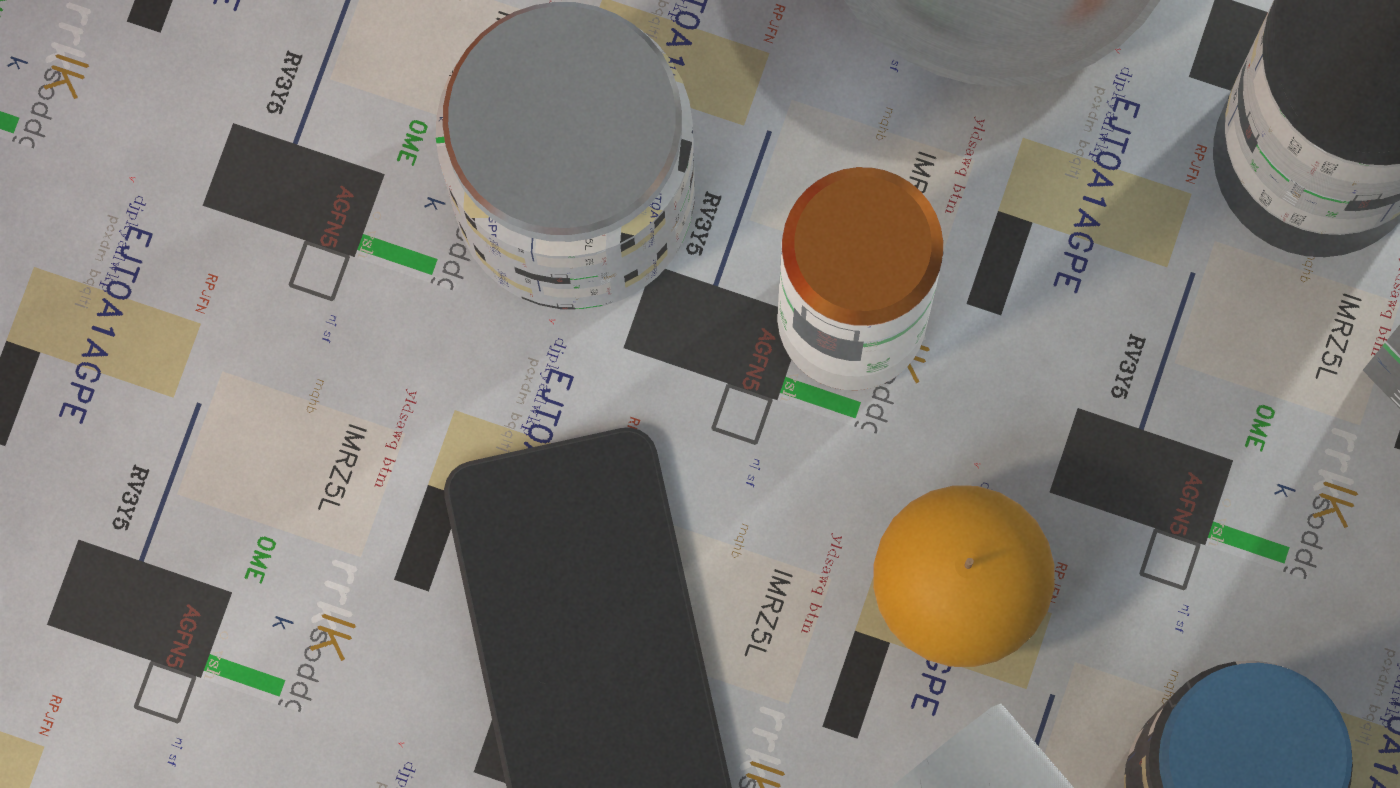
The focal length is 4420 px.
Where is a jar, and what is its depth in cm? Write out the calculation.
Location: (568, 155)
Edges: (439, 160), (693, 151)
Size in pixels = √((693 - 439)² + (160 - 151)²) = 254 px
Physical size ≈ 8.5 cm
Distance from the camera = focal length × physical size / size in pixels = 4420 × 8.5 / 254 = 147.9 cm
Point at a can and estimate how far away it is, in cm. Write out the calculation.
Location: (858, 277)
Edges: (780, 274), (936, 283)
Size in pixels = √((936 - 780)² + (283 - 274)²) = 156 px
Physical size ≈ 5.1 cm
Distance from the camera = focal length × physical size / size in pixels = 4420 × 5.1 / 156 = 144.5 cm
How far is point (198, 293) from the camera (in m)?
1.581
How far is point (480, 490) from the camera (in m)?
1.560
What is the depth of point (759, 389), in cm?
157.4
